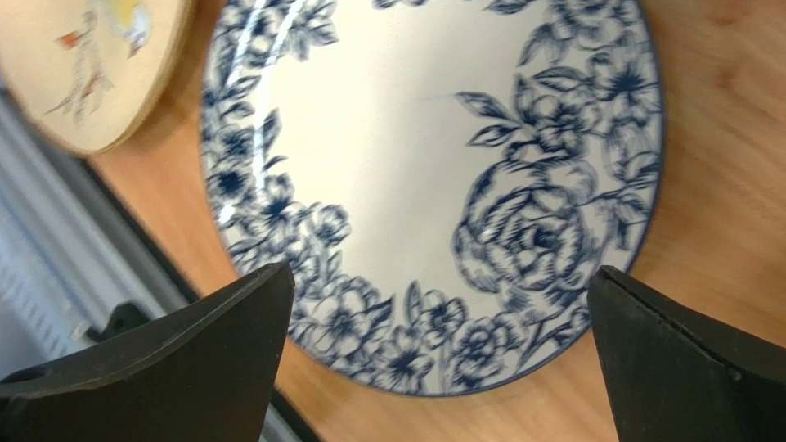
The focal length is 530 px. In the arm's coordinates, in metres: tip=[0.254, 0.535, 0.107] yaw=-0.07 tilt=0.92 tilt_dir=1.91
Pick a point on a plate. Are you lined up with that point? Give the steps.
Plate: at (433, 108)
Where the gripper would land if it went straight down: (519, 250)
Gap right in the picture ≈ -0.038 m
Gap up in the picture ≈ 0.058 m
Picture right, in the arm's axes = (cos(yaw), sin(yaw)) = (cos(-0.07), sin(-0.07)) = (0.998, -0.070)
Picture up, in the arm's axes = (-sin(yaw), cos(yaw)) = (0.070, 0.998)
Move = gap right · picture right + gap up · picture up = -0.038 · (0.998, -0.070) + 0.058 · (0.070, 0.998) = (-0.034, 0.061) m
Goal = tip + move = (0.254, 0.535) + (-0.034, 0.061) = (0.220, 0.596) m
Distance to move = √((-0.034)² + 0.061²) = 0.070 m
Lined up (within 0.02 m)? 0.070 ≥ 0.02, so no
